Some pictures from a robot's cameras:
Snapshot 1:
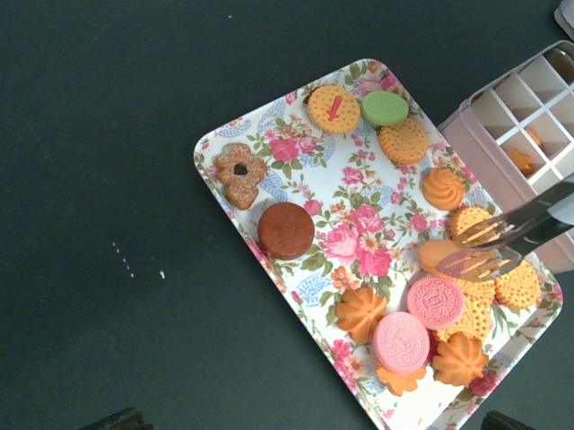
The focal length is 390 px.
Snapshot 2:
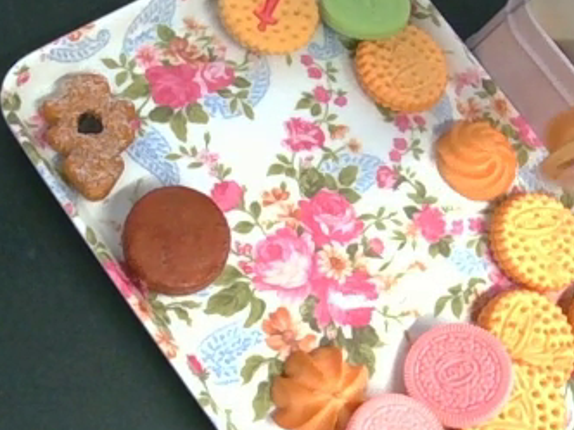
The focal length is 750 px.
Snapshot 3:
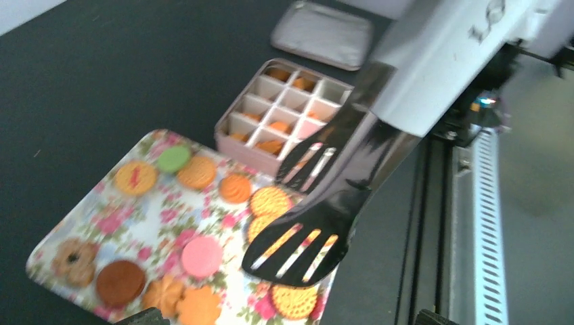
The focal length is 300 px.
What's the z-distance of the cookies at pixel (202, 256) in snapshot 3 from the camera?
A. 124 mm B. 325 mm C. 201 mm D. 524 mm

B

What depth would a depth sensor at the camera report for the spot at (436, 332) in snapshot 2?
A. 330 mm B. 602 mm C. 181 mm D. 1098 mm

A

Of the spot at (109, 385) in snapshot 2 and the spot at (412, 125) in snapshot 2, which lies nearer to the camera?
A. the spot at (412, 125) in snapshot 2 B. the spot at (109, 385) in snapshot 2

B

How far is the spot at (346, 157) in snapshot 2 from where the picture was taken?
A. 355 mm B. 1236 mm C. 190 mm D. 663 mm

A

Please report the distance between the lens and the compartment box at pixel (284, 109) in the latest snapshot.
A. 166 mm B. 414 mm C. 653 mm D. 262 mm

B

